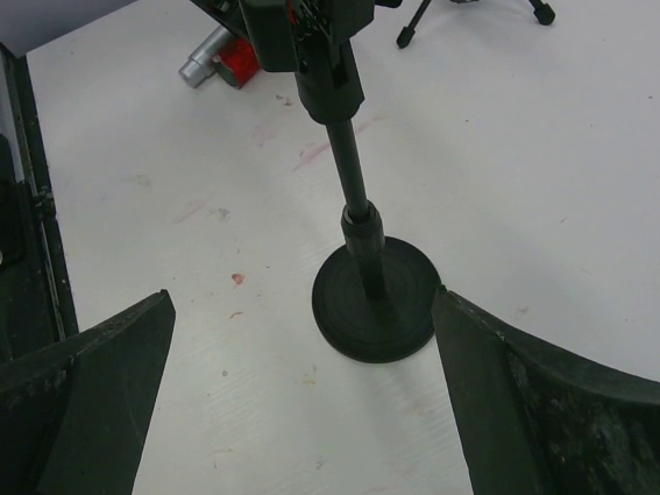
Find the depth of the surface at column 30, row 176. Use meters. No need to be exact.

0.53 m

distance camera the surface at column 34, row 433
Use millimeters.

76 mm

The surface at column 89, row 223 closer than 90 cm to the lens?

yes

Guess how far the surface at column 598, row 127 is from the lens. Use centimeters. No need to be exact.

43 cm

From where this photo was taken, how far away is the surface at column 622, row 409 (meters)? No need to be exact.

0.06 m

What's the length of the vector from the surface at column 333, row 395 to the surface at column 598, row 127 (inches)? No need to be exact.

14 in

